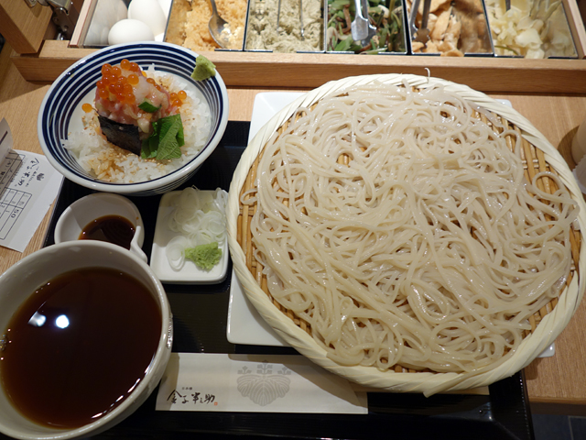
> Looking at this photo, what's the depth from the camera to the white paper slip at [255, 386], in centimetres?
35
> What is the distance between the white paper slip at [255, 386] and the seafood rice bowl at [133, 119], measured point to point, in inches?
10
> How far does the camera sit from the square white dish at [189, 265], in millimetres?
382
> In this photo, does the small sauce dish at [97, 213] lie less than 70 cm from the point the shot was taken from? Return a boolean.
True
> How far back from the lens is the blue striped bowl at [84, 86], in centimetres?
42
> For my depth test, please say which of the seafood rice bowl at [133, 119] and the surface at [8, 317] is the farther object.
seafood rice bowl at [133, 119]
